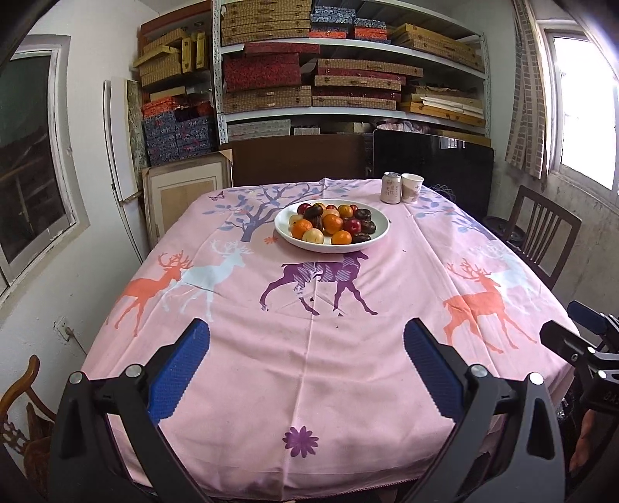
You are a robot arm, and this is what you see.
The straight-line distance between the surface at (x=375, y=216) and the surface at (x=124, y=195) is 1513 mm.
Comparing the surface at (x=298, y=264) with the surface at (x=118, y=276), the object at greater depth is the surface at (x=118, y=276).
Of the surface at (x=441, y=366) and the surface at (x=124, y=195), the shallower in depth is the surface at (x=441, y=366).
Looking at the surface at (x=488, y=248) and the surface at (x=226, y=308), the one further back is the surface at (x=488, y=248).
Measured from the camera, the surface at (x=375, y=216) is 562 mm away.
